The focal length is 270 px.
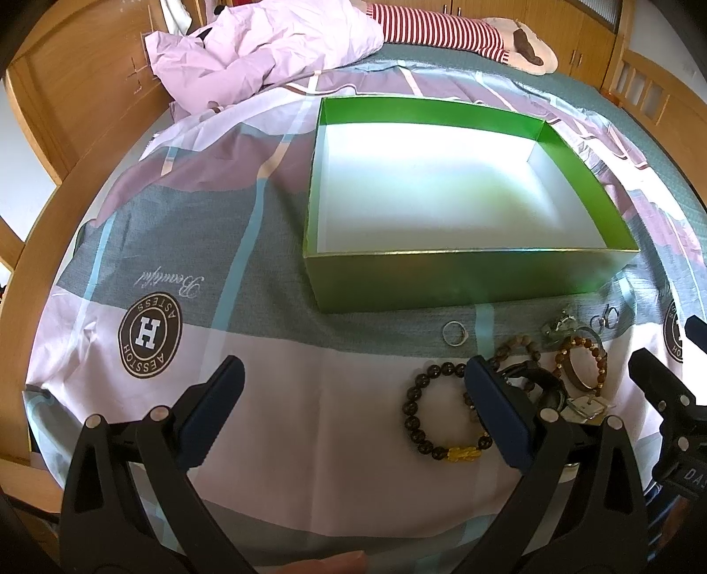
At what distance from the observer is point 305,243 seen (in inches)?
5.37

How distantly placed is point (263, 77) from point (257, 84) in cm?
2.3

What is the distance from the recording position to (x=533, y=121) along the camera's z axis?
9.20 inches

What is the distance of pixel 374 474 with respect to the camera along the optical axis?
13.9cm

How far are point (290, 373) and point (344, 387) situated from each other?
0.038 m

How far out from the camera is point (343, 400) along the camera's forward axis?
165mm

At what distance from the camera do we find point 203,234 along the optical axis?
238mm

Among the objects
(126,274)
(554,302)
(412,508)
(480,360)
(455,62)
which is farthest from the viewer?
(455,62)

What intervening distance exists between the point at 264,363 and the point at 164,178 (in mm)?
256

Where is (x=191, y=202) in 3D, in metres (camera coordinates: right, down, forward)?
(-0.185, -0.091, 0.262)

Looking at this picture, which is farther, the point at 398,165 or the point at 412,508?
the point at 398,165

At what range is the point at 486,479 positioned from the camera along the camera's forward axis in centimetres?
13.0

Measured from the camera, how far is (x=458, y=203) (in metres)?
0.246

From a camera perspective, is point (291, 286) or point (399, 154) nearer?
point (291, 286)

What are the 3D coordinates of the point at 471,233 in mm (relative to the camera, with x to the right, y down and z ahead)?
(107, -43, 227)

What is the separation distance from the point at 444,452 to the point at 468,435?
0.021m

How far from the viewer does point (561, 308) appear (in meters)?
0.187

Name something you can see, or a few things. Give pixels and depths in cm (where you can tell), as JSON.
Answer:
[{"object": "small silver ring", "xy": [454, 332]}, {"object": "bedsheet", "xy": [265, 273], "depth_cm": 21.3}, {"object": "dark bead bracelet", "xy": [442, 414]}, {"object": "green box", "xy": [464, 277], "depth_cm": 15.5}]
